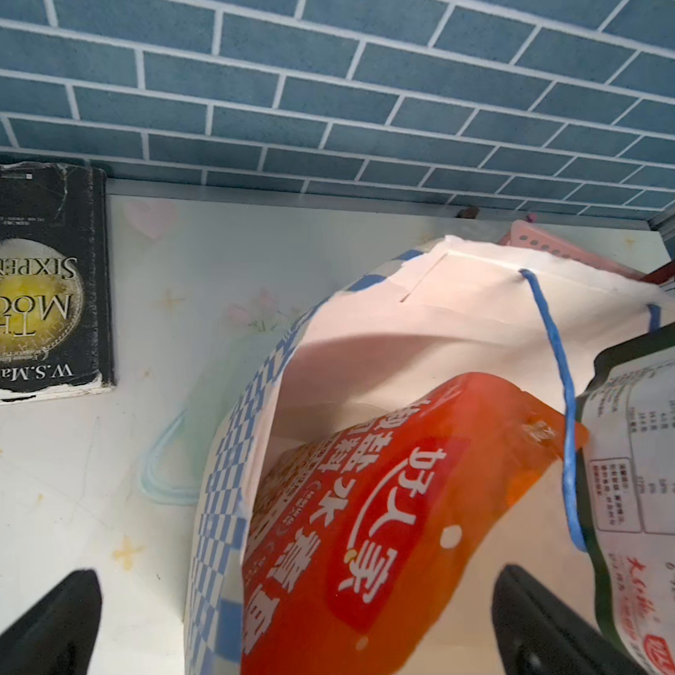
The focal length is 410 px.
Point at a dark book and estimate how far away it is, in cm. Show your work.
Pixel: (41, 322)
Opposite edges: (7, 164), (7, 400)
Span in pixels = 400 - 164 = 236 px
Actual span ≈ 21.3 cm
Distance = focal length × actual span / span in pixels = 410 × 21.3 / 236 = 37.0 cm
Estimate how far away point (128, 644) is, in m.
0.313
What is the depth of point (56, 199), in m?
0.392
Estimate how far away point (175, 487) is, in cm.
35.6
